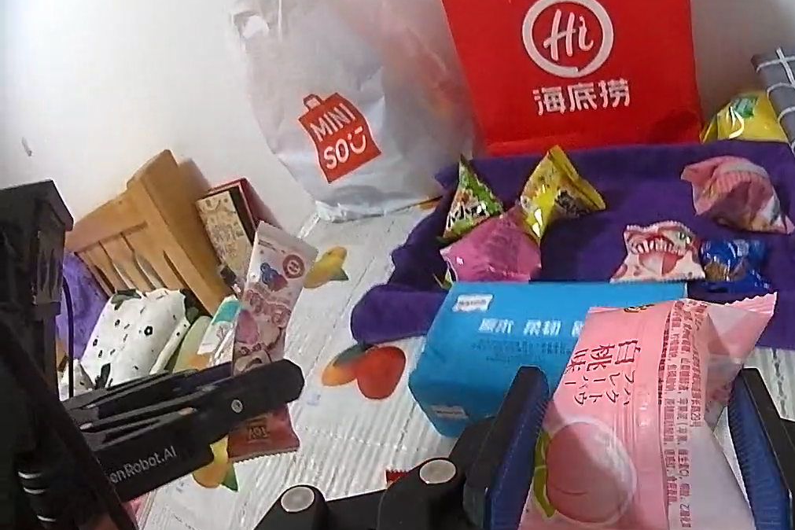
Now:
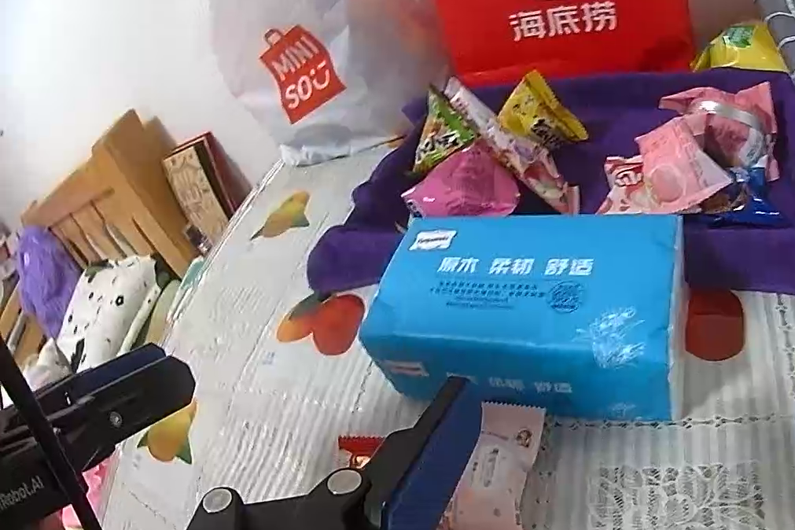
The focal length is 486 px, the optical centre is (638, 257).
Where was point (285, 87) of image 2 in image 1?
[323, 148]
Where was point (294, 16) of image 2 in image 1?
[332, 84]
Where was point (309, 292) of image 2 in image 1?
[352, 342]
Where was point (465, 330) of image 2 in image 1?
[503, 381]
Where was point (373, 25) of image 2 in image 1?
[406, 96]
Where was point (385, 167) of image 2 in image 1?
[421, 232]
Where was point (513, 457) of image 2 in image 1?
hidden
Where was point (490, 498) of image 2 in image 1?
hidden
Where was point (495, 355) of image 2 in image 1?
hidden
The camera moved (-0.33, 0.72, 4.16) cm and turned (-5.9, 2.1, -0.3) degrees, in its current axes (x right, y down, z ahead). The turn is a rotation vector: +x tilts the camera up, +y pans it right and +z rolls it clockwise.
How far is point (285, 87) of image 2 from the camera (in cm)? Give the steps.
Same point in image 1: (323, 148)
Lens distortion: too large to triangulate
Estimated depth ≈ 38.1 cm
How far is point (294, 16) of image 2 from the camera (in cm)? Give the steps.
Same point in image 1: (332, 84)
Lens distortion: too large to triangulate
Estimated depth ≈ 31.8 cm
